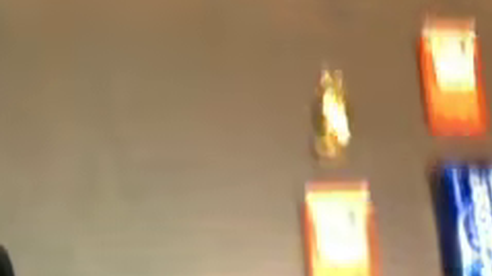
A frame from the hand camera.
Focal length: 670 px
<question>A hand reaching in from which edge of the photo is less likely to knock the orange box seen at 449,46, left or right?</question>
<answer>Left.</answer>
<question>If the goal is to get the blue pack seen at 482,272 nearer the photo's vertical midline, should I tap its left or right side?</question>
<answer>Right.</answer>
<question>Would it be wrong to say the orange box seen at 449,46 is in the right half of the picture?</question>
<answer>No.</answer>
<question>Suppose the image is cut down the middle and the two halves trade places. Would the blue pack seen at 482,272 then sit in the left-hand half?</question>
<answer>Yes.</answer>
